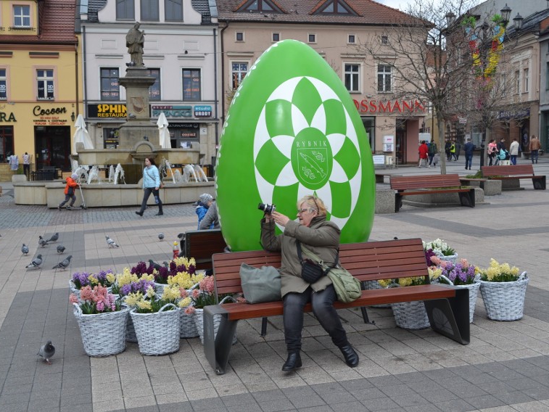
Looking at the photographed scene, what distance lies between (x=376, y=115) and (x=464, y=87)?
2352cm

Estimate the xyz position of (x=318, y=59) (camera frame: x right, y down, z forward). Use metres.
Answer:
(0.46, -1.55, 7.11)

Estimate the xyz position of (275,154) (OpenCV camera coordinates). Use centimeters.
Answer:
(1, -50, 650)

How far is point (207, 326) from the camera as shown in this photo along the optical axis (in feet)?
18.5

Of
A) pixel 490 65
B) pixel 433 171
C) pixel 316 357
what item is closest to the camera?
pixel 316 357

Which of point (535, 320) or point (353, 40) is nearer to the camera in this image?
point (535, 320)

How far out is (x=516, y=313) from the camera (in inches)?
263

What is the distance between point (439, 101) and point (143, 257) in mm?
11862

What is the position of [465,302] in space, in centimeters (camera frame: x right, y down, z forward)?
(172, 86, 599)

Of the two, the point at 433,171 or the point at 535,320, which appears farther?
the point at 433,171

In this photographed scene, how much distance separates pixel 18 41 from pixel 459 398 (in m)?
40.6

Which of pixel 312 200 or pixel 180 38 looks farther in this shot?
pixel 180 38

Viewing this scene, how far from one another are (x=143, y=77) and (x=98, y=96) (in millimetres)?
17828

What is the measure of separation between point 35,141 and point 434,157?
26.4 metres

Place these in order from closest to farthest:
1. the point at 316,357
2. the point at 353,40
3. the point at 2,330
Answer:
the point at 316,357 → the point at 2,330 → the point at 353,40

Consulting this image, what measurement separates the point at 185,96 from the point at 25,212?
74.6ft

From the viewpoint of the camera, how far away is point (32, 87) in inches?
1600

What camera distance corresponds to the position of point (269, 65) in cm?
690

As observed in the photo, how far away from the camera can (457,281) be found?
6.71 m

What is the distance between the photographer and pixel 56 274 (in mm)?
10094

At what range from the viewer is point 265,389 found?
508 cm

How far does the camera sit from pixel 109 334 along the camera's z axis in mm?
5921

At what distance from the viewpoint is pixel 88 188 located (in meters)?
20.7
